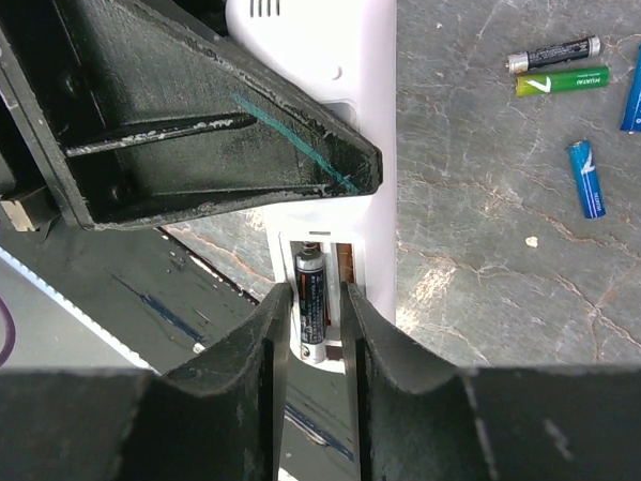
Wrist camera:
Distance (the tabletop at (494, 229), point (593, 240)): 5 centimeters
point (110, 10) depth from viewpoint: 10 centimeters
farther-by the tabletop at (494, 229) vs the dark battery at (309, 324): 10 centimeters
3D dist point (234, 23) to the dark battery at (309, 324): 10 centimeters
